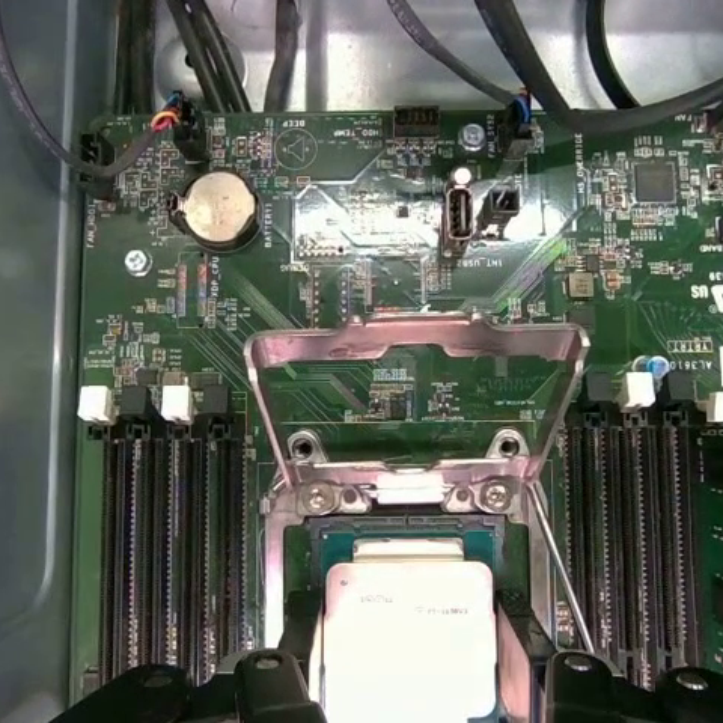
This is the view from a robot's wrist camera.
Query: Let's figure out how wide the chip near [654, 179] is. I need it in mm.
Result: 12 mm.
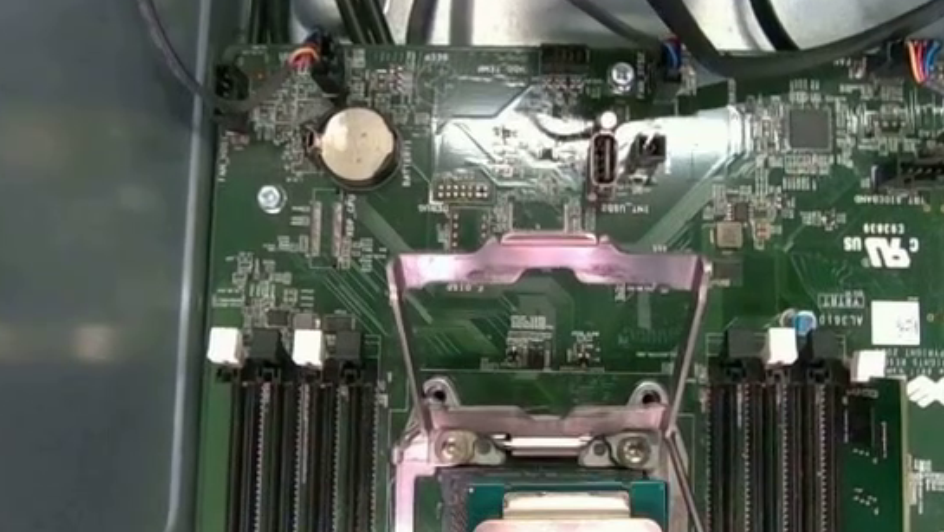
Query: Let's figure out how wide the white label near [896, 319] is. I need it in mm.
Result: 13 mm.
